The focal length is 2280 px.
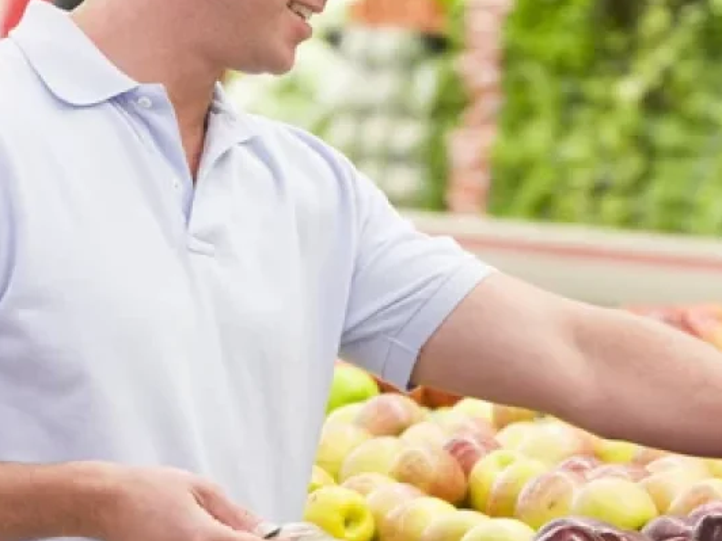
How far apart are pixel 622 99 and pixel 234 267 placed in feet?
17.3

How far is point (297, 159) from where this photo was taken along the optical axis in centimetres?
239

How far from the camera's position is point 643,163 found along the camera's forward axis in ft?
24.2

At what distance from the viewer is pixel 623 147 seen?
739 centimetres

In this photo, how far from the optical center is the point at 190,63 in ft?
7.27

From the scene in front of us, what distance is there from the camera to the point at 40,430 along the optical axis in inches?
82.3

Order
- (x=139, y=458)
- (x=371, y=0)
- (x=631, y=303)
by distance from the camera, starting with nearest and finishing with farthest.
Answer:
(x=139, y=458) < (x=631, y=303) < (x=371, y=0)

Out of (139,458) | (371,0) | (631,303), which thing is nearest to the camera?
(139,458)

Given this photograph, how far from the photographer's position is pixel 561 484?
2.93 meters

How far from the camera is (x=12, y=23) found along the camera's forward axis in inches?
248

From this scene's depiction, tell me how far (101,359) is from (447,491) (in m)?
1.19

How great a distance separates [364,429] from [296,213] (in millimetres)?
1318

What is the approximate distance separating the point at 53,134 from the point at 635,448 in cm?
145

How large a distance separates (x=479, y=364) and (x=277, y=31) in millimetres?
472

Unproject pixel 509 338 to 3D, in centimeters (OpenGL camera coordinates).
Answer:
(16, -7, -244)

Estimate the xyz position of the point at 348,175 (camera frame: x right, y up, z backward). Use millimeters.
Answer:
(-14, 102, -2447)

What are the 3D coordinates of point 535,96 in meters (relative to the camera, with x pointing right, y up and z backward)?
(0.58, 0.58, -7.60)

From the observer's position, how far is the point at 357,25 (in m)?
8.51

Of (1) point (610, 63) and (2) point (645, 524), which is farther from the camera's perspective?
(1) point (610, 63)

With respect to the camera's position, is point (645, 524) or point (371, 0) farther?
point (371, 0)

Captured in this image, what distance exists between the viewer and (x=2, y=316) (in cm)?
206

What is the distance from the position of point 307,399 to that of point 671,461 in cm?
90

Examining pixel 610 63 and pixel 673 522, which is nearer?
pixel 673 522
